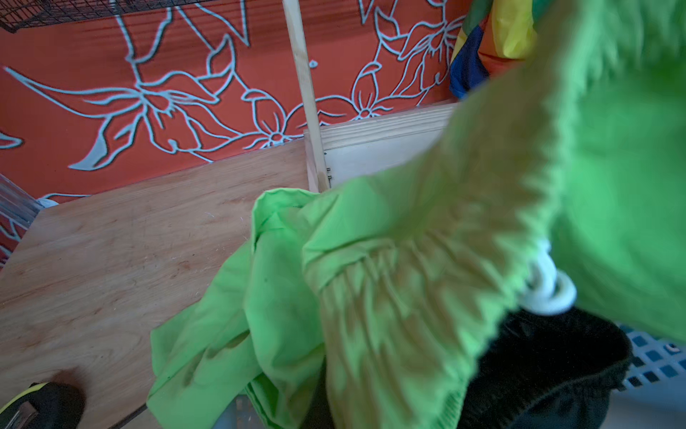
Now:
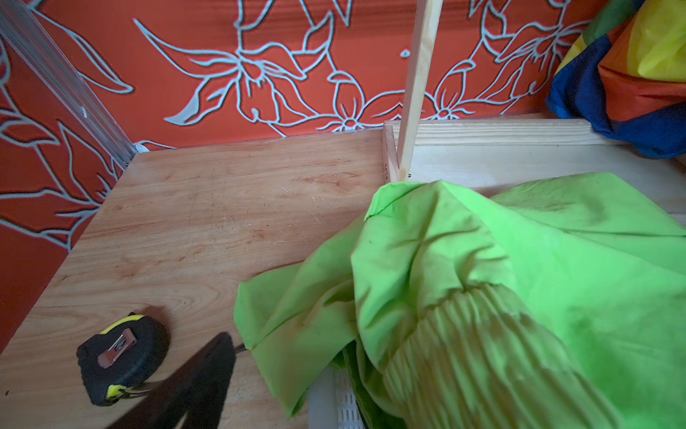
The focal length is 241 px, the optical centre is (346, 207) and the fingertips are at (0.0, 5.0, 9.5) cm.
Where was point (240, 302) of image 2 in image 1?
[154, 347]
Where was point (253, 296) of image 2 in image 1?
[165, 340]
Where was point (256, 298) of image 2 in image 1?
[170, 341]
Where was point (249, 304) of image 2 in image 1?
[161, 349]
